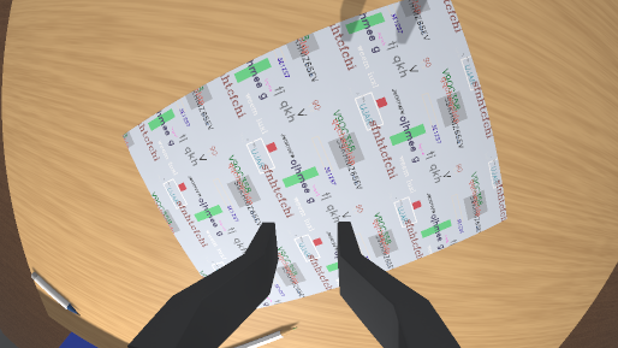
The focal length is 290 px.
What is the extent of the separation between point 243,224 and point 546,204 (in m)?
0.292

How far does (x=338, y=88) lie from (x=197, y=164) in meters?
0.128

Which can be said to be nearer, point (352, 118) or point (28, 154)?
point (352, 118)

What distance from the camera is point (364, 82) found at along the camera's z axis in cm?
20.1

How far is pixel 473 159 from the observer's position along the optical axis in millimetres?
213

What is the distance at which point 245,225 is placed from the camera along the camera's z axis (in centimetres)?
24.5

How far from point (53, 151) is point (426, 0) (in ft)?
1.288

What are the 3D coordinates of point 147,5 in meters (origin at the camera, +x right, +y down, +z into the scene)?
(-0.138, -0.137, 0.189)

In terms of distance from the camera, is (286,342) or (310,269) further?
(286,342)

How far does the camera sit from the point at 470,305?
26.4 cm

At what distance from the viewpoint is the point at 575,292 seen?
10.18 inches

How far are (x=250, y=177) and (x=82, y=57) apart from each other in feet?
0.679

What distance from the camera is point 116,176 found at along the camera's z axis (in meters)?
0.241

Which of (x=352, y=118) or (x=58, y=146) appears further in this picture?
(x=58, y=146)

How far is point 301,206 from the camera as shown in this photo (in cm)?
23.5

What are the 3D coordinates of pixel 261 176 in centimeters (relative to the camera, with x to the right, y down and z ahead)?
(-3.8, 0.2, 22.9)

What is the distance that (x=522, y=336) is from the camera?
11.21 inches
